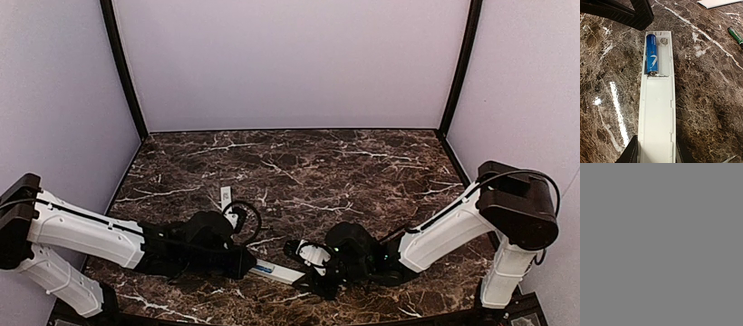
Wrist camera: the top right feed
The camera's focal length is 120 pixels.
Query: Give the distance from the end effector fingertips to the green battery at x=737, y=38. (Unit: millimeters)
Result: 169
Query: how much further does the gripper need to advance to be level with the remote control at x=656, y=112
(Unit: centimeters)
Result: 0.7
